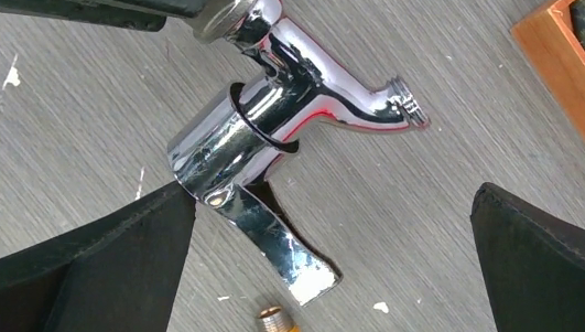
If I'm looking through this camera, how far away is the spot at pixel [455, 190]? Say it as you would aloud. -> Thirty-four centimetres.
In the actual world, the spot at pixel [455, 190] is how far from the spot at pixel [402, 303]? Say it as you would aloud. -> Nine centimetres.
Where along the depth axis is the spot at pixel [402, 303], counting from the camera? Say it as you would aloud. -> Thirty-three centimetres.
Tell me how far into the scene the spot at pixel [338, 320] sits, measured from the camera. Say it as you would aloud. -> Thirty-two centimetres.
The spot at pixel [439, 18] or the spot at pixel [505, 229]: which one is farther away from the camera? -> The spot at pixel [439, 18].
